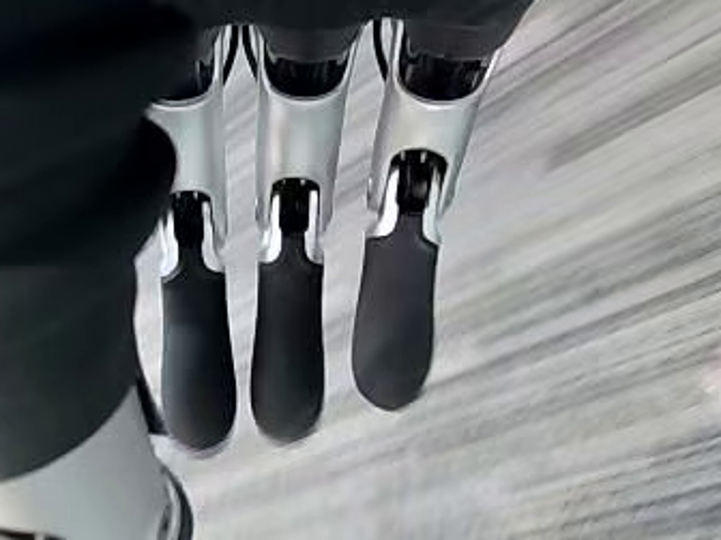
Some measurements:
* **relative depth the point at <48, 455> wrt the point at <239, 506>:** -67.2 cm
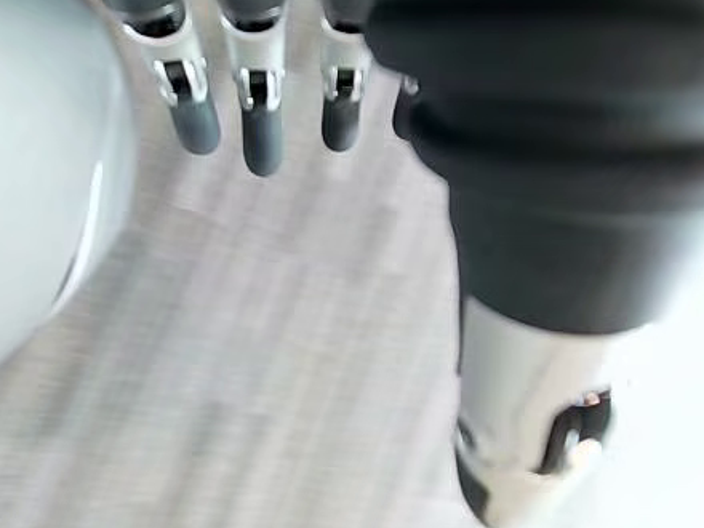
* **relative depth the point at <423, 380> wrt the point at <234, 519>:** 14.7 cm
